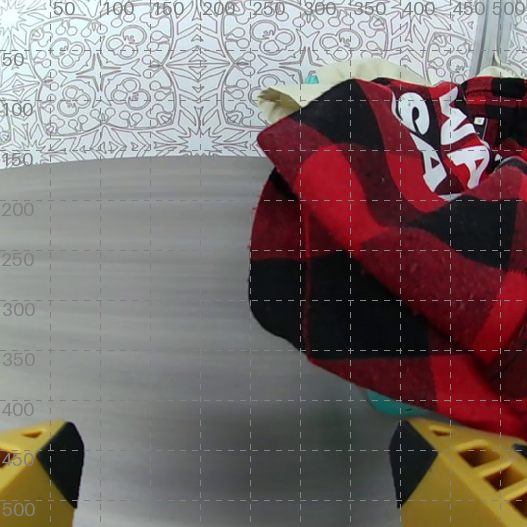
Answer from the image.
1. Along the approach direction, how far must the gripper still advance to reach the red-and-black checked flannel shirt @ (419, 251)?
Approx. 2.4 centimeters
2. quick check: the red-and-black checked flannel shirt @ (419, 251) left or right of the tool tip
Right
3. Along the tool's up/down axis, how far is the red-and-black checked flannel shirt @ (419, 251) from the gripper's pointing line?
Up: 4.8 centimeters
